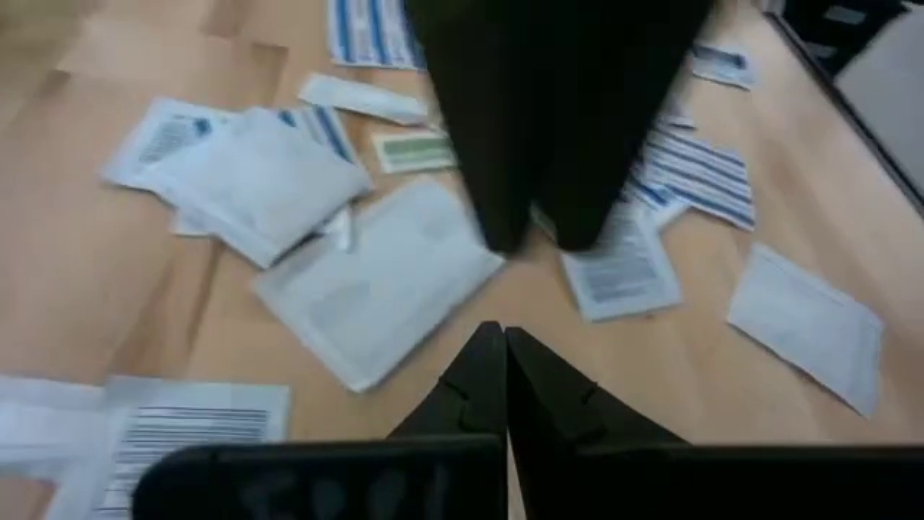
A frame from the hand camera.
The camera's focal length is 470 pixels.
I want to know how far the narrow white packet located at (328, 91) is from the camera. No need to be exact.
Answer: 0.22 meters
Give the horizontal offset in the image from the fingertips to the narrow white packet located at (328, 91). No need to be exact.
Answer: left by 0.08 meters
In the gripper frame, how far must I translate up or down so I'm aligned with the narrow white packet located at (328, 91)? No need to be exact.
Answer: up by 0.06 meters
